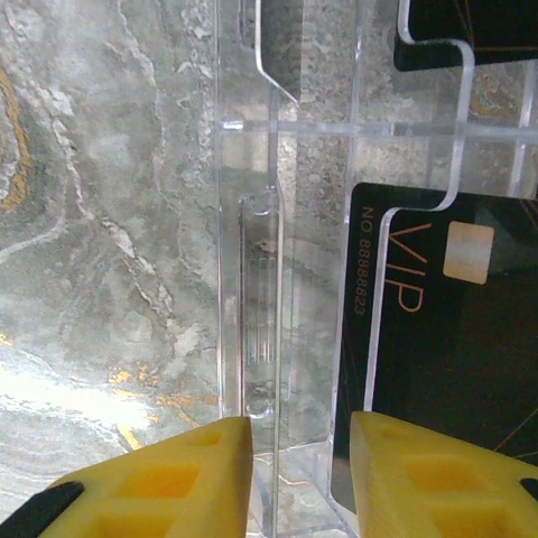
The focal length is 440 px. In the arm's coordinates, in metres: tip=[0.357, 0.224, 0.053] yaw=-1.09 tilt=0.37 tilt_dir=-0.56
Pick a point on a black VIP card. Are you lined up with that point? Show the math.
Black VIP card: pixel (487, 336)
Spot straight below the gripper: (259, 359)
Gap right in the image ≈ 0.032 m
Gap up in the image ≈ 0.024 m
Image right, in the arm's axes = (cos(yaw), sin(yaw)) = (cos(-1.09), sin(-1.09)) = (0.462, -0.887)
Image up, in the arm's axes = (-sin(yaw), cos(yaw)) = (0.887, 0.462)
Move = gap right × image right + gap up × image up = 0.032 × (0.462, -0.887) + 0.024 × (0.887, 0.462) = (0.036, -0.017) m
Goal = tip + move = (0.357, 0.224) + (0.036, -0.017) = (0.393, 0.207) m
Length of the move = √(0.036² + (-0.017)²) = 0.040 m
Lined up (within 0.02 m)? 0.040 ≥ 0.02, so no
